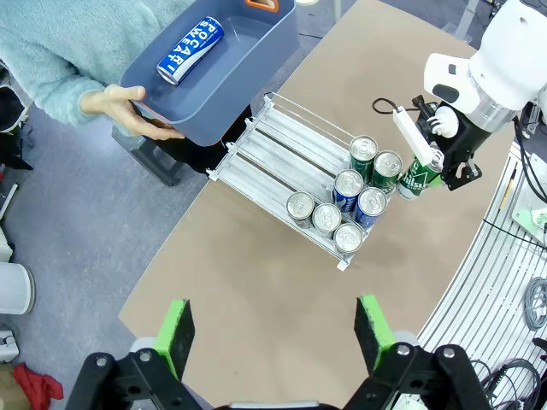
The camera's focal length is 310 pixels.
Q1. From this vantage point, how far off is the point at (519, 361)? In cm, please.
A1. ~59.5 cm.

Q2. Depth estimate for the dispenser near (278, 145), please. In cm, please.
A2. ~71.3 cm.

Q3. Where along the depth axis is the blue can near (190, 50), counting from the camera? In cm, please.
A3. ~49.2 cm.

Q4. I want to know how far the point at (279, 335) is from the camera. In cm, please.
A4. ~62.6 cm.

Q5. Which of the point at (13, 249) or the point at (327, 170) is the shorter distance from the camera?
A5. The point at (327, 170).

Q6. Where along the depth axis is the point at (67, 393), counting from the camera? In cm, please.
A6. ~152.4 cm.

